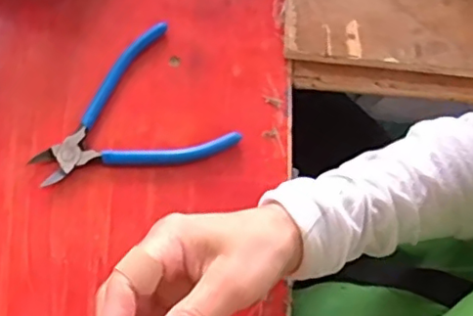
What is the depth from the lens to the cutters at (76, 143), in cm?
45.5
